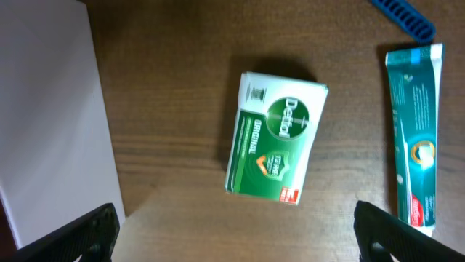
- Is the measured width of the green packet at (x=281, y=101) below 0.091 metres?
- Yes
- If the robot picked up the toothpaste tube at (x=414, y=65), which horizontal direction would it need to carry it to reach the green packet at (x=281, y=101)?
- Left
